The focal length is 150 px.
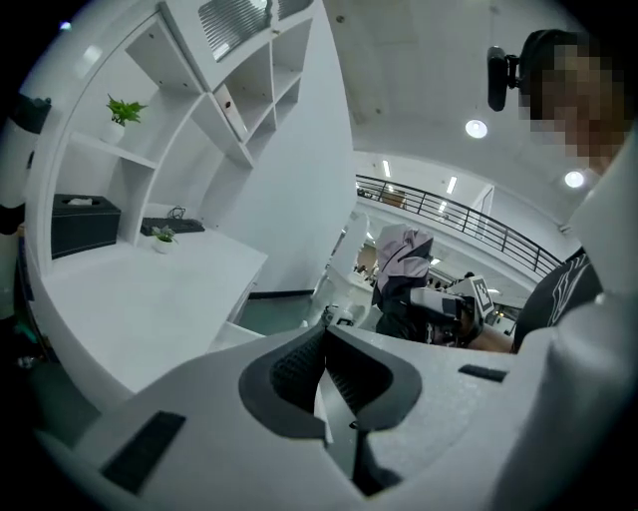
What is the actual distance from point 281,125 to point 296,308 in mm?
2161

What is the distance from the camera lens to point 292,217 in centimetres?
154.2

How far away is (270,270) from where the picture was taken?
1.673m

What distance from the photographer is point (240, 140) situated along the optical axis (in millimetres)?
550

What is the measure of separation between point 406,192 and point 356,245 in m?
3.710

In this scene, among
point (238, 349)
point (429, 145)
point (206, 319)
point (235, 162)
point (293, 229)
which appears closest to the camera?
point (238, 349)

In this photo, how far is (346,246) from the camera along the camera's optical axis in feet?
6.991

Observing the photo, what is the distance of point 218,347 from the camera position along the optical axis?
1.213 feet

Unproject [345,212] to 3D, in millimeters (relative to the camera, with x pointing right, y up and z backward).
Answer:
(443, 736, -2616)

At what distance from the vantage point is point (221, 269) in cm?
49.9

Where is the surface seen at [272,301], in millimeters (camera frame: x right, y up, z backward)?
(-664, -676, -1972)

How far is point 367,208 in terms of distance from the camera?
4.391 m

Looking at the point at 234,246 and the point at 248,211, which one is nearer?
the point at 234,246

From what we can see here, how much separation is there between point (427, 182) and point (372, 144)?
92.64 inches

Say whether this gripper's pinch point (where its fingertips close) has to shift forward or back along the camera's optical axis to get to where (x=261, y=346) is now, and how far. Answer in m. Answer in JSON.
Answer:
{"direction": "back", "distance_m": 0.038}

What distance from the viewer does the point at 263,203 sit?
3.747 feet

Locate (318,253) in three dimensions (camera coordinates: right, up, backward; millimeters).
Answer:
(-35, 2, -2454)

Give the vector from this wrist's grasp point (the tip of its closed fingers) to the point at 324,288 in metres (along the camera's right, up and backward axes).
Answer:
(0.063, -0.609, -2.617)

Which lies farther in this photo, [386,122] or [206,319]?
[386,122]

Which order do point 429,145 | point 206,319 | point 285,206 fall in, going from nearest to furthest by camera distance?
1. point 206,319
2. point 285,206
3. point 429,145

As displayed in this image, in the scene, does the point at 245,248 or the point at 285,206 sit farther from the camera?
the point at 285,206

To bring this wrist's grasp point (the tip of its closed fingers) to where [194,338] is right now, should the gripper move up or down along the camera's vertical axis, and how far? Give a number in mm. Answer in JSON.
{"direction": "down", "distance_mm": 104}

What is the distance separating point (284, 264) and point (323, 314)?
42.14 inches

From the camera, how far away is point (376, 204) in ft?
13.795

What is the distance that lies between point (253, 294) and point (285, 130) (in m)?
1.695

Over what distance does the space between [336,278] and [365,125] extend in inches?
212.83

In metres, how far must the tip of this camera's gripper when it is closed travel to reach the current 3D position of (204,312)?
0.327
